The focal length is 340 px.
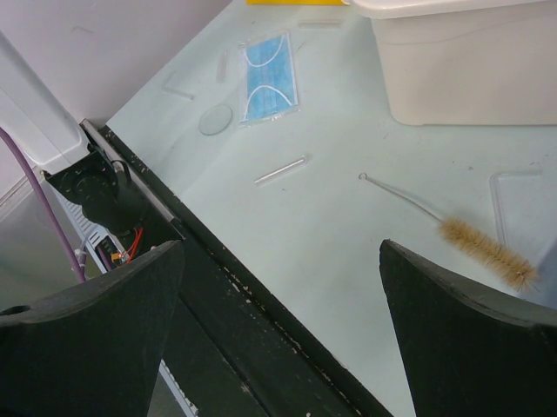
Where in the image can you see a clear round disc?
(215,119)

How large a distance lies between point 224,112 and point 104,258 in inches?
11.33

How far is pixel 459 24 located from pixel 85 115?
2.208 feet

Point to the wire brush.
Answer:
(487, 252)

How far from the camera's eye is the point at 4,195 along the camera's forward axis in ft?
2.145

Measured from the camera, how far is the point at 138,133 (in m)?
0.602

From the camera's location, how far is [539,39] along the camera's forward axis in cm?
26.9

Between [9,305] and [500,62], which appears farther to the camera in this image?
[9,305]

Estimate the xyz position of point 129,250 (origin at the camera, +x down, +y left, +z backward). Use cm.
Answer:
(5.6, 21.5, -47.6)

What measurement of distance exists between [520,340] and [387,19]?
0.291 meters

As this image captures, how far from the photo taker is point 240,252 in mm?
424

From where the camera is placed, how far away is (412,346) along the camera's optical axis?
114 mm

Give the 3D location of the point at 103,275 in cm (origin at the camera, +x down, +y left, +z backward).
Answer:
(2.0, 5.5, -10.3)

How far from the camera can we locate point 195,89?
1.968 feet

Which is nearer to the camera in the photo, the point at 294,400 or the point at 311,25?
the point at 294,400

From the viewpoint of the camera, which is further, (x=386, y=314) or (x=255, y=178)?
(x=255, y=178)

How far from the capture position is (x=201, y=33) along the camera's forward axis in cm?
67.6

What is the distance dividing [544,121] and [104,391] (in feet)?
1.437

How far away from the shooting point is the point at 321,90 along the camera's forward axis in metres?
0.494
